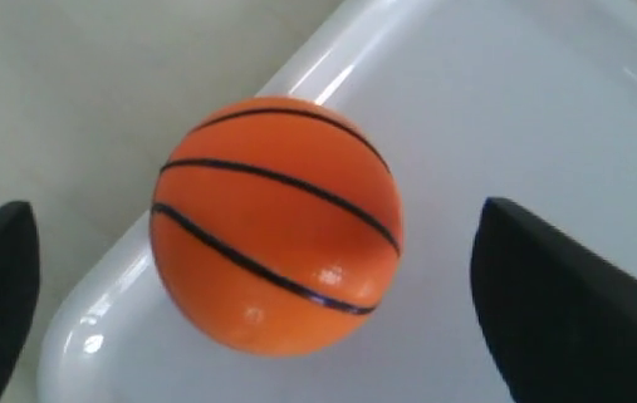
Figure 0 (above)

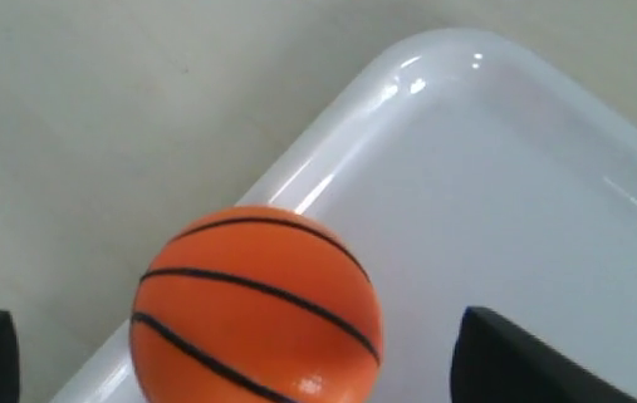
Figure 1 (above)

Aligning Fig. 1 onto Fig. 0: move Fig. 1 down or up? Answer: up
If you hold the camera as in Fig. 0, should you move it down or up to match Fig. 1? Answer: up
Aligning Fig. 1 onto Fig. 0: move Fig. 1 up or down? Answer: up
